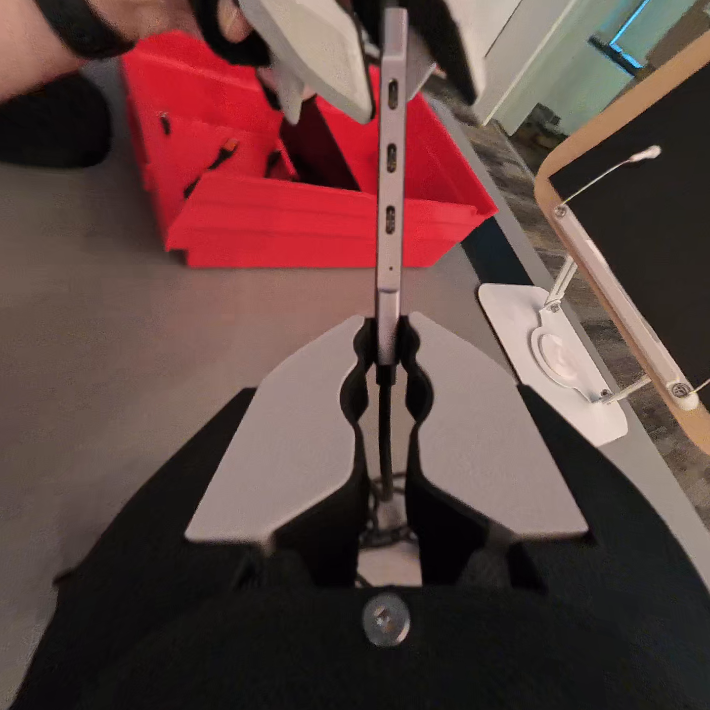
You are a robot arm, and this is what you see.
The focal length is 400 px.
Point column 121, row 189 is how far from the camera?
33.5 centimeters.
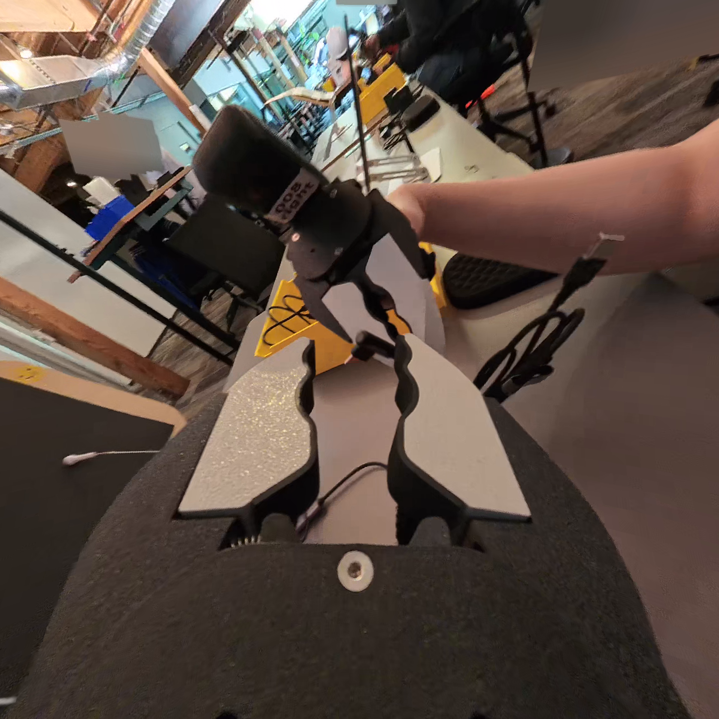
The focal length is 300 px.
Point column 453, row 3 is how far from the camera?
150.4 centimeters.
